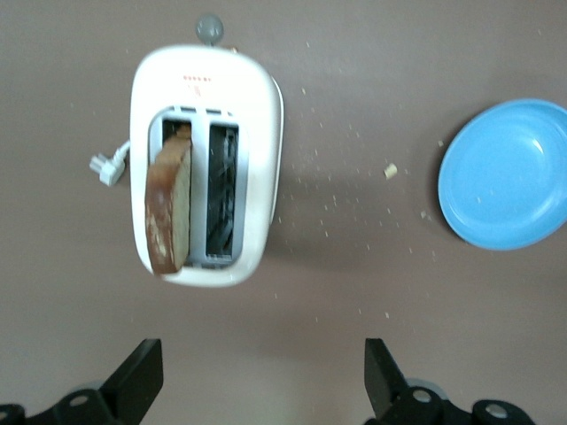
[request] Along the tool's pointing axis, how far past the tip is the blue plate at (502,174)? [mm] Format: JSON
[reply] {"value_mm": 310}
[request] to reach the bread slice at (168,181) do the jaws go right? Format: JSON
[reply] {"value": false}
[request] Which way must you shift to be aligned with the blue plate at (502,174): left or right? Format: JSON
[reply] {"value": "right"}
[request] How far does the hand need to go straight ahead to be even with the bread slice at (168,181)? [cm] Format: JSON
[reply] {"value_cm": 8.9}
